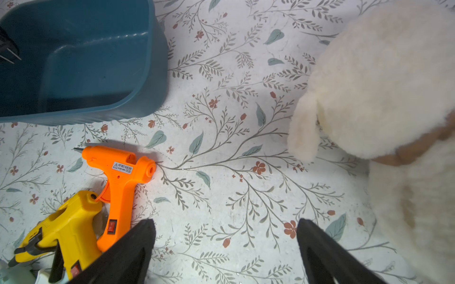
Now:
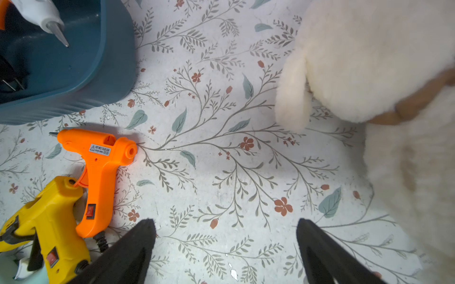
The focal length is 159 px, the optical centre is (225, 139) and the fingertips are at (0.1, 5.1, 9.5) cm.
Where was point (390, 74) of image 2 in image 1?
[391, 125]
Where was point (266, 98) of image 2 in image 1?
[277, 126]
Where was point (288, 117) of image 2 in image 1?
[300, 149]
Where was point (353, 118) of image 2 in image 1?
[359, 155]
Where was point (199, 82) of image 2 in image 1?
[215, 108]
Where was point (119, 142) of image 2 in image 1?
[141, 162]
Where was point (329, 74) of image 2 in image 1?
[338, 117]
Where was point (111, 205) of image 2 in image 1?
[129, 220]
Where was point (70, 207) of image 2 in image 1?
[90, 221]
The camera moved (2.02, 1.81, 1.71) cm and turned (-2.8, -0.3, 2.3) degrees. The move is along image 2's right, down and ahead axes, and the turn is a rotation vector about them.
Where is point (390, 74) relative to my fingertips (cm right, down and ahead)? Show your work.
Match in image 1: (391, 125)
Lens distortion: small
With the camera's turn undone = (391, 125) rotated by (2.8, 0.3, -2.3) degrees = (393, 110)
Parallax in y = 110 - 74 = 36 px
Pixels from centre = 110 - 139 = -29 px
Depth = (focal length * move down - pixels from centre * move ahead) / parallax = (159 * 1.81 - (-29) * 1.71) / 36 = (287.79 - (-49.59)) / 36 = 337.38 / 36 = 9.4 cm
Right of the camera ~ 9.8 cm
Down from the camera ~ -3.5 cm
Offset = (right, down, depth) - fingertips = (9.8, -3.5, 9.4) - (0.1, 5.1, 9.5) = (9.7, -8.6, -0.1) cm
Between the fingers? no
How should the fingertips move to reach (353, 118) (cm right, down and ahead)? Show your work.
Match in image 1: (359, 155)
Lens distortion: small, but non-square pixels can throw off triangulation
Depth by eye ~ 13.4 cm
Right of the camera ~ 10.8 cm
Down from the camera ~ -1.6 cm
Offset = (right, down, depth) - fingertips = (10.8, -1.6, 13.4) - (0.1, 5.1, 9.5) = (10.7, -6.7, 3.9) cm
Between the fingers? no
